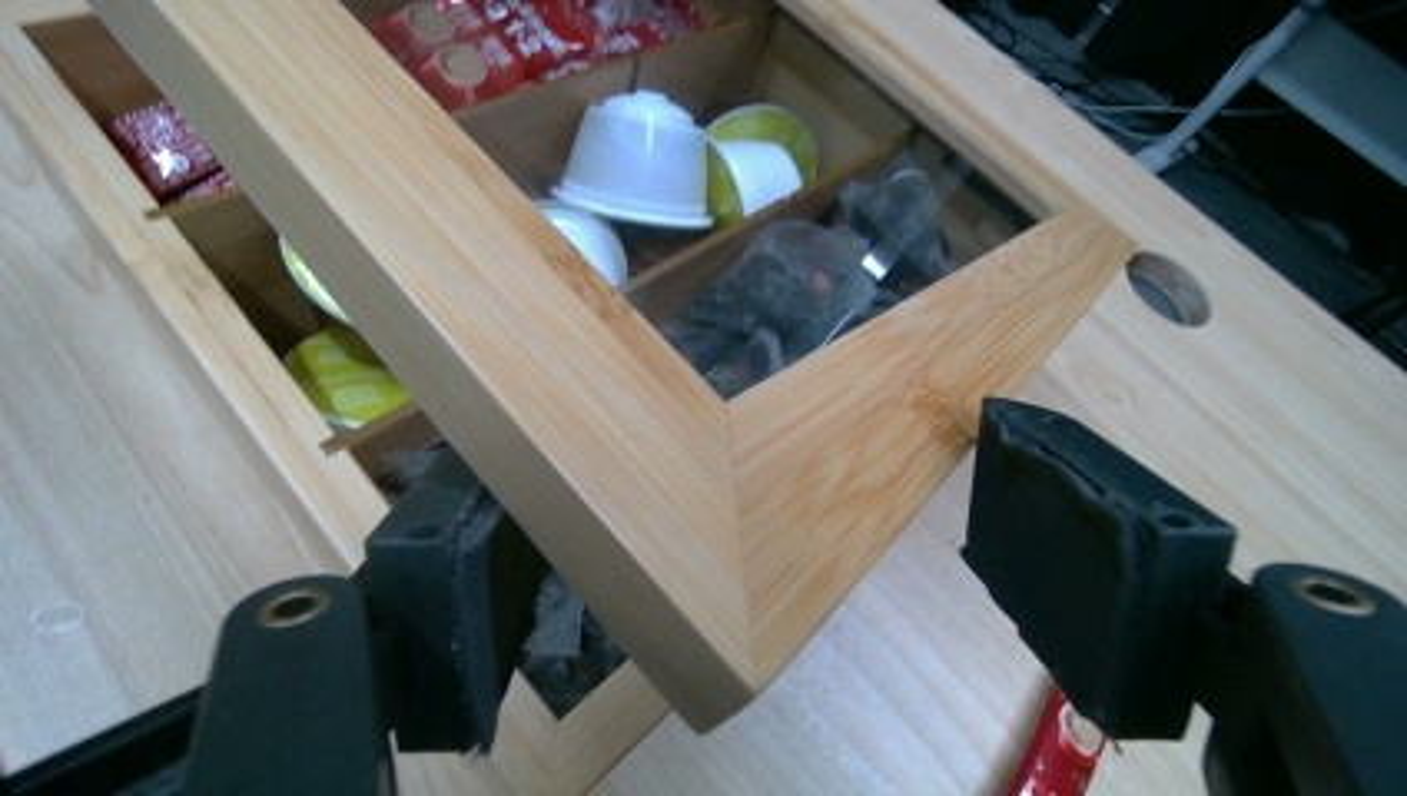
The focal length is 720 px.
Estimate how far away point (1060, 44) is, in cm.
187.2
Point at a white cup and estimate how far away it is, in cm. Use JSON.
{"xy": [638, 167], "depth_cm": 21.1}
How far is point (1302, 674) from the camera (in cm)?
5.3
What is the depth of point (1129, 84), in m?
1.830
